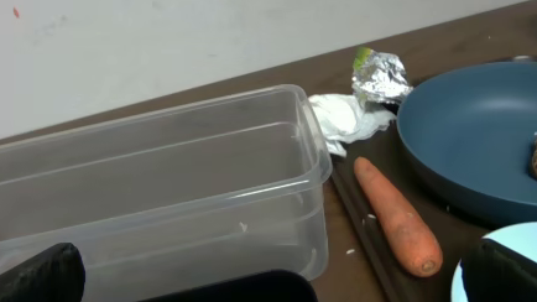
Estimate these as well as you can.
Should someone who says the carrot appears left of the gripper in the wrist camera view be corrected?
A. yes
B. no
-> A
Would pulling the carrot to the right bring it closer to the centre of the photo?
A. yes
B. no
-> B
